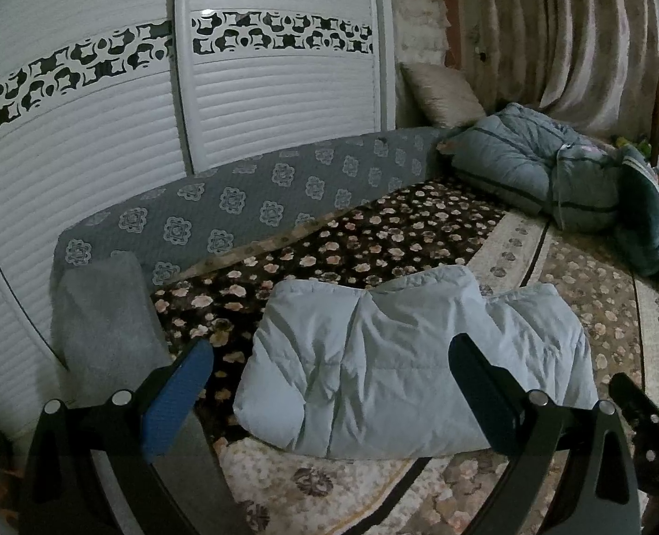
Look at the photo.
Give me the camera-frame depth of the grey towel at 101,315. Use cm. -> around 42.4 centimeters
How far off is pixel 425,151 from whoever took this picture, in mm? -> around 1255 millimeters
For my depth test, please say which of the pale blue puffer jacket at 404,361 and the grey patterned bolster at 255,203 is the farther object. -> the grey patterned bolster
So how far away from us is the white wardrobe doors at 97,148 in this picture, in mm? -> around 640 millimeters
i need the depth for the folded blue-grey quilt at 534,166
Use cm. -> around 94.6 centimeters
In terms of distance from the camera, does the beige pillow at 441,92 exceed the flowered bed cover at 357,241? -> yes
